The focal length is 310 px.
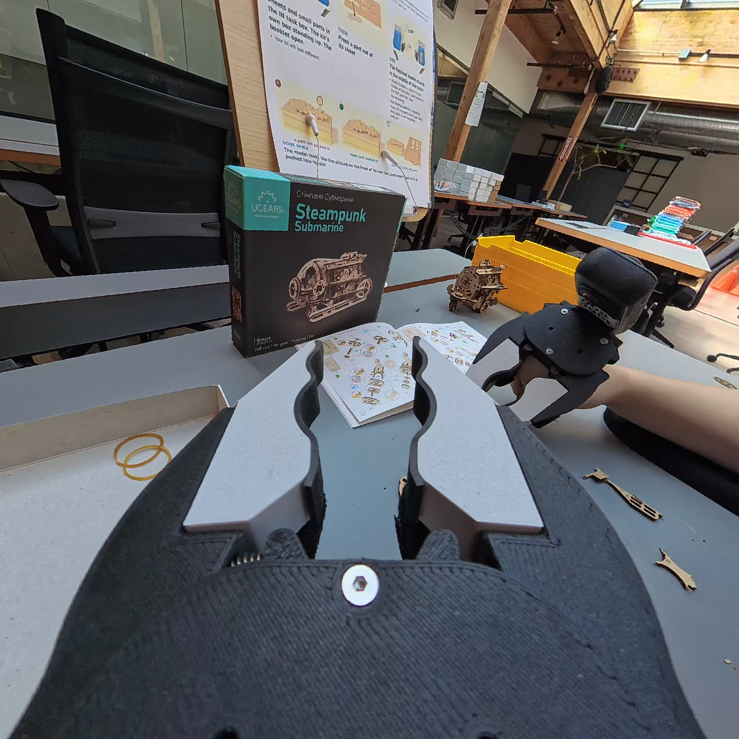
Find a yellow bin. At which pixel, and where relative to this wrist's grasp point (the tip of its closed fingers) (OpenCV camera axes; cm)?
[527,272], offset (30.3, -17.1, 43.9)

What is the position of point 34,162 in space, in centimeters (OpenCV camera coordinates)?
(-108.6, -67.1, 100.5)

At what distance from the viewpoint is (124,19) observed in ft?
8.346

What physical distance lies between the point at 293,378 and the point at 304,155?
36.3 cm

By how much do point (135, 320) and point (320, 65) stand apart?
35.5 cm

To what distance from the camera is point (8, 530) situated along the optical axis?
169mm

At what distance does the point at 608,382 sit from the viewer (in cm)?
31.6

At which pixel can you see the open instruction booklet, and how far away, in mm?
[380, 372], 345 mm

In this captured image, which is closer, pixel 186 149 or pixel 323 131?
pixel 323 131

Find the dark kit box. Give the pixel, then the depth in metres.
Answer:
[316,259], 0.318 metres

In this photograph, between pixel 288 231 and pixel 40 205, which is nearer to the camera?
pixel 288 231

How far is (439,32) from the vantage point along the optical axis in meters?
4.524

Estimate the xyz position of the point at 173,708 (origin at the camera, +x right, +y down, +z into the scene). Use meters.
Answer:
(-0.025, 0.043, 0.039)

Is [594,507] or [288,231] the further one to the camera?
[288,231]

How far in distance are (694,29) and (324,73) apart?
830.9 centimetres

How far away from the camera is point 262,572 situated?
52 millimetres

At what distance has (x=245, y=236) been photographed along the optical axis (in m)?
0.257

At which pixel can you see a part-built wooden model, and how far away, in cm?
[475,288], 53.3 cm

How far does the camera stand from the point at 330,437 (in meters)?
0.271

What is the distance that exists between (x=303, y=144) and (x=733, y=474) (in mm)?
581

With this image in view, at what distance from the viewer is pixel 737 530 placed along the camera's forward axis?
0.285 metres
